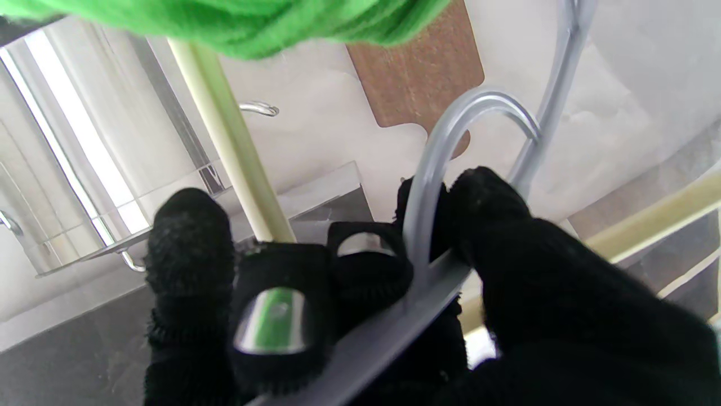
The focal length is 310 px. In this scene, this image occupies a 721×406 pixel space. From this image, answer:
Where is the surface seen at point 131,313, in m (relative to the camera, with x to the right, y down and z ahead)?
(-0.260, 0.125, 0.360)

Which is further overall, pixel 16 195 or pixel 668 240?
pixel 668 240

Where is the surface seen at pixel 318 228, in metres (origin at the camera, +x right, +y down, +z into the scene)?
(-0.040, 0.026, 0.371)

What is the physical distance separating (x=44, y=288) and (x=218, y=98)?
0.404 m

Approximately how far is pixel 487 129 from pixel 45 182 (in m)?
0.529

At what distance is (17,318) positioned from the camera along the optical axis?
346mm

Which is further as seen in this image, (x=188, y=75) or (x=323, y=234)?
(x=323, y=234)

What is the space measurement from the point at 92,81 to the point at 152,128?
0.077 m

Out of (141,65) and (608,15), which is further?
(608,15)

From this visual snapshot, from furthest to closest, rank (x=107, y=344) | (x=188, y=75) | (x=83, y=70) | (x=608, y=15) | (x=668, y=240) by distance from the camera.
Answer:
(x=668, y=240), (x=608, y=15), (x=107, y=344), (x=83, y=70), (x=188, y=75)

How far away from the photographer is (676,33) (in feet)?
1.504

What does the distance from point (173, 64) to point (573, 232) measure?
573 mm

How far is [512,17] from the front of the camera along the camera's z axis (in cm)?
39.0

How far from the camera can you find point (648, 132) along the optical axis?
471 mm

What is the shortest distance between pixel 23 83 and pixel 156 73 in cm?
14.2

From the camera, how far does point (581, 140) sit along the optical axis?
1.458 feet

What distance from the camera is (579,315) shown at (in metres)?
0.053

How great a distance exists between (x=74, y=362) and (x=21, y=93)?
311 millimetres

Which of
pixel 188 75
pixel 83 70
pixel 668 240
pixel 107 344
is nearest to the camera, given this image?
pixel 188 75

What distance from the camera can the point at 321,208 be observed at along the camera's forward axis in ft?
1.210

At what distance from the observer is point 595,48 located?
0.426 metres

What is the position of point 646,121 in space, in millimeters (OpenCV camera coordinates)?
(453, -132, 466)

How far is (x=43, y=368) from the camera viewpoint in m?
0.356
